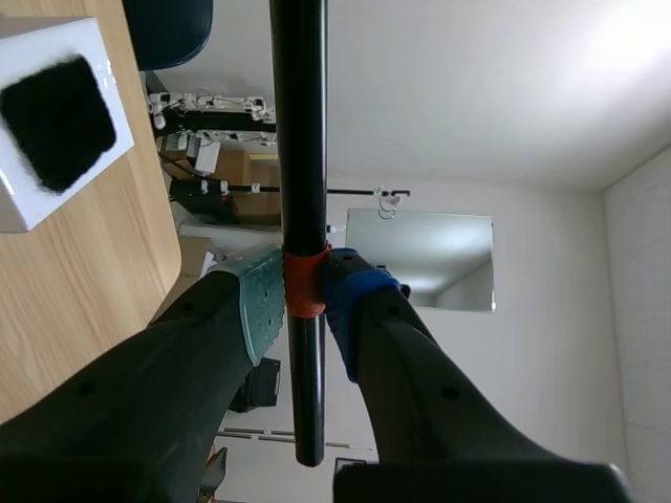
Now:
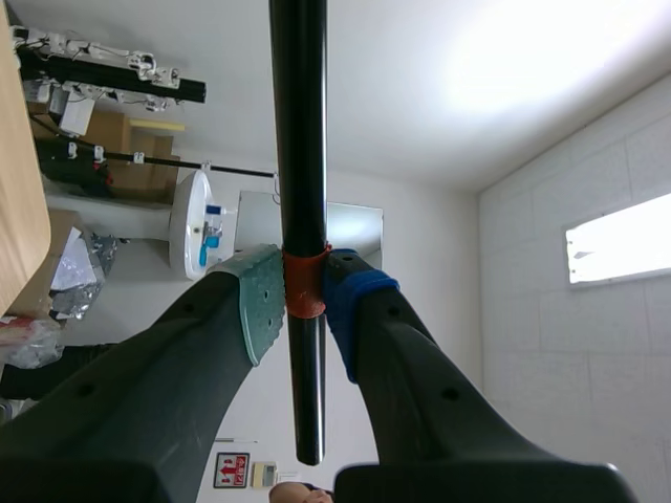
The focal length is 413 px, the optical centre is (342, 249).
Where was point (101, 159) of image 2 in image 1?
[226, 192]
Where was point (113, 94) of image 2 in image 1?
[234, 135]
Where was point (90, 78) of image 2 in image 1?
[216, 124]
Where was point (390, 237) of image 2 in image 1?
[503, 245]
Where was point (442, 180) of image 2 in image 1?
[557, 181]
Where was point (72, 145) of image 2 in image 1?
[204, 182]
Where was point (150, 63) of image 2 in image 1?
[261, 105]
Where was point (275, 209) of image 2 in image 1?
[381, 224]
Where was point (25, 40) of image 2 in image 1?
[168, 102]
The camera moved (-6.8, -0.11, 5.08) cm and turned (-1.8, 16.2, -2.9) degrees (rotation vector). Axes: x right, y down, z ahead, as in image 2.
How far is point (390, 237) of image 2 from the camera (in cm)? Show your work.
In image 1: (503, 245)
Lens distortion: small
Without the rotation = (503, 245) rotated by (1.8, -16.2, 2.9) degrees = (379, 237)
Parallax in x = 379 - 390 = -11 px
Pixels from centre = 379 - 342 = 37 px
Depth = (focal length × move right - pixels from centre × move ahead) / parallax = (413 × (-6.8) - 37 × 5.08) / (-11) = (-2808.4 - 187.96) / (-11) = -2996.36 / (-11) = 272.4 cm
